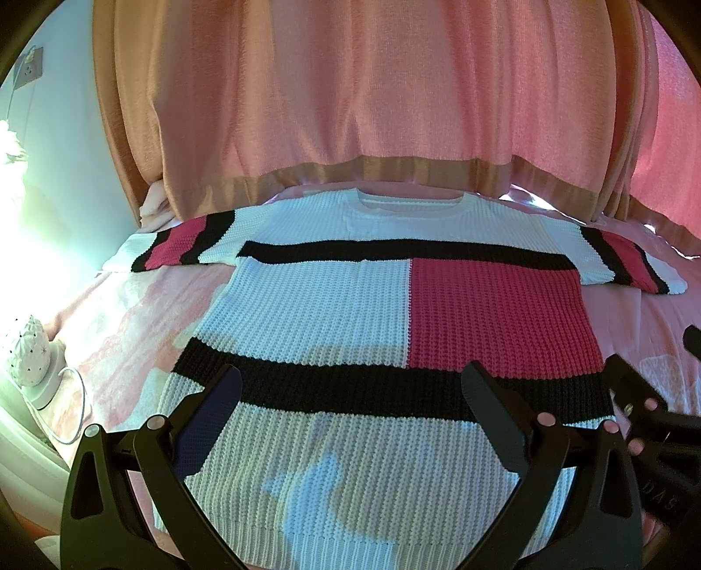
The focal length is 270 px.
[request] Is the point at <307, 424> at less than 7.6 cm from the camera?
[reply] no
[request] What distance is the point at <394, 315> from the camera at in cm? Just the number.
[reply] 26.0
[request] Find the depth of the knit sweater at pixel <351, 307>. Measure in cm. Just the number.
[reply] 27.3
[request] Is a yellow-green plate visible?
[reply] no
